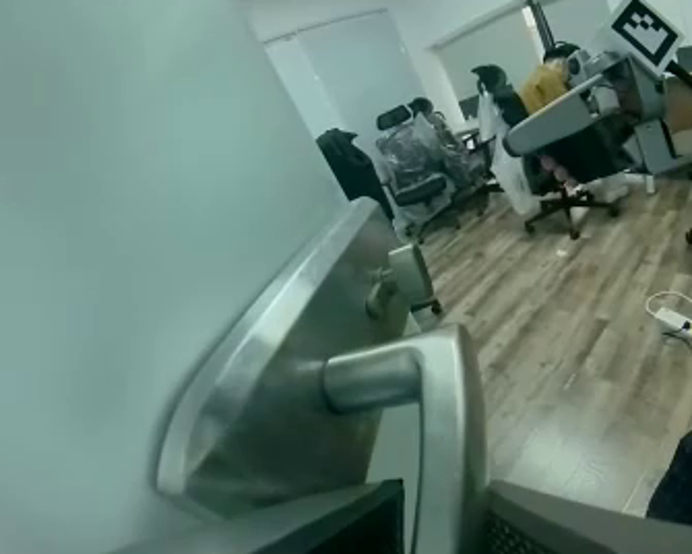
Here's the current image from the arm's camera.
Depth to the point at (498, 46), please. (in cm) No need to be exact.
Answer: 262 centimeters
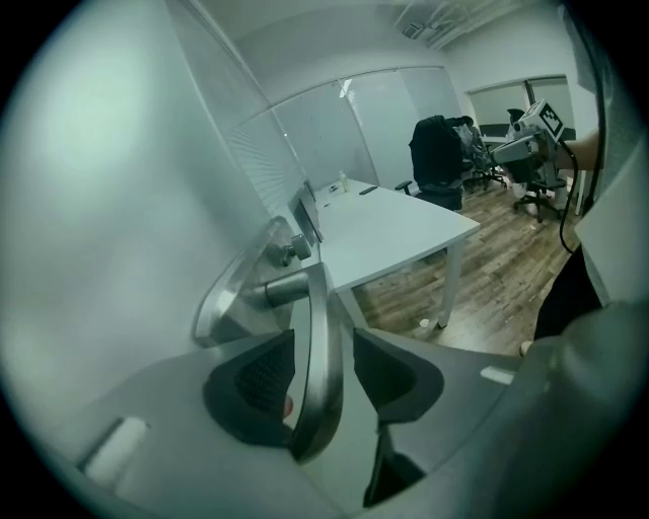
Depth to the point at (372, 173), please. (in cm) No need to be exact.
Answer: 232 centimeters
